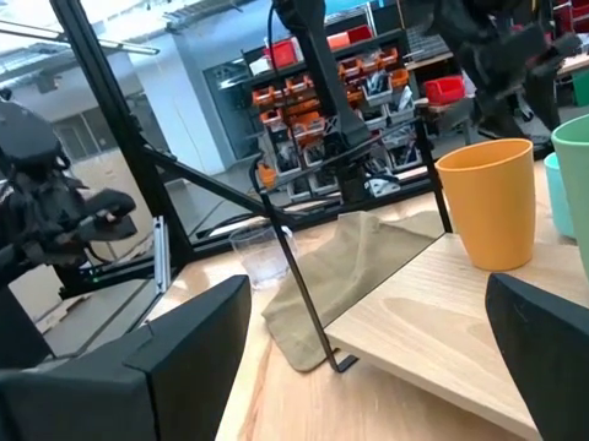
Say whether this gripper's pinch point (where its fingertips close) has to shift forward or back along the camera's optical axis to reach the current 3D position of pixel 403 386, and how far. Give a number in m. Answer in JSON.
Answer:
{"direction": "forward", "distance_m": 0.200}

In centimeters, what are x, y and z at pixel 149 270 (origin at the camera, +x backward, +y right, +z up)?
(-79.0, -27.7, -9.6)

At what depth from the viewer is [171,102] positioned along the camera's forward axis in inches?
204.14

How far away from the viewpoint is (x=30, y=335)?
255.9cm

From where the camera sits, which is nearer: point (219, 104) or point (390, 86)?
point (390, 86)

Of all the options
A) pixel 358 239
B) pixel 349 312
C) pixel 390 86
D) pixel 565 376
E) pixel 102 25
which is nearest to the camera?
pixel 565 376

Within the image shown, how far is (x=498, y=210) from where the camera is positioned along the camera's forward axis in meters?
0.299

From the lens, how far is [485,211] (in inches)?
11.95

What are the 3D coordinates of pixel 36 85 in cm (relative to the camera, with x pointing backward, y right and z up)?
(-428.5, -262.0, 138.3)

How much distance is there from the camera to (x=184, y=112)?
5.221 meters

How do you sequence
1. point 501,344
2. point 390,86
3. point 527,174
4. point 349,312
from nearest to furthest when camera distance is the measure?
point 501,344 < point 527,174 < point 349,312 < point 390,86

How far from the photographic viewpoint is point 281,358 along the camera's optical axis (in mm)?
399

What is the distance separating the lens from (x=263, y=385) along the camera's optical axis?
36.9 centimetres

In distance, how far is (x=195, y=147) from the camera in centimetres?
531.8

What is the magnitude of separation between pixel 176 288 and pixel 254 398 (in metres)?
0.358

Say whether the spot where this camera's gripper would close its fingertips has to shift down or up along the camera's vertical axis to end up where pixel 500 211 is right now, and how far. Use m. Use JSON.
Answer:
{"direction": "up", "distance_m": 0.026}

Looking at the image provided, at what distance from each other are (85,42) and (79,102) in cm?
421.8

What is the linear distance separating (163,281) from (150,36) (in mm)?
5118

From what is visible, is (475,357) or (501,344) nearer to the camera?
(501,344)

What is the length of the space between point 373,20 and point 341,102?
319.0 centimetres

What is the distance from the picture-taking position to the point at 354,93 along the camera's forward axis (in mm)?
2033

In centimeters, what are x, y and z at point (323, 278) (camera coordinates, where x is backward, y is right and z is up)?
(-49.7, 3.7, -7.3)

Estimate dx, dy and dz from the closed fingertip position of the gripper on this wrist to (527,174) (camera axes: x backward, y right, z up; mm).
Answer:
(-185, 160, 55)

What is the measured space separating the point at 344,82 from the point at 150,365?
210.1 cm

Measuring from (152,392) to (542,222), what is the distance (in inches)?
19.99

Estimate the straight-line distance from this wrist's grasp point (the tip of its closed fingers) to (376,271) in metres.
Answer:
0.354

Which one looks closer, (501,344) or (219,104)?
(501,344)
